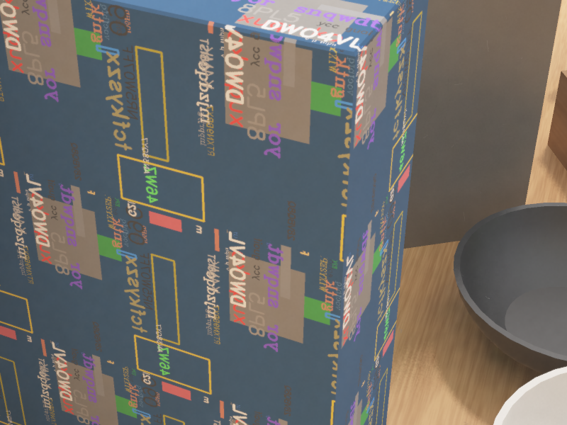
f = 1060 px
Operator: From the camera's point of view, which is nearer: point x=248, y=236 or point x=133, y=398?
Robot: Point x=248, y=236
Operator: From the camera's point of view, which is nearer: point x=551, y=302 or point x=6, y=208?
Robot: Point x=6, y=208
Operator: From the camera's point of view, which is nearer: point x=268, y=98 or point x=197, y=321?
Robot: Point x=268, y=98
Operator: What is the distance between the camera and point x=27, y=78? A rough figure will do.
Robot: ~31 cm
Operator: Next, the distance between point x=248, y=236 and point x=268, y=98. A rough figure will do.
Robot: ~5 cm
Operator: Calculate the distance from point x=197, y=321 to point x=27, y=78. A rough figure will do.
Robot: ~9 cm
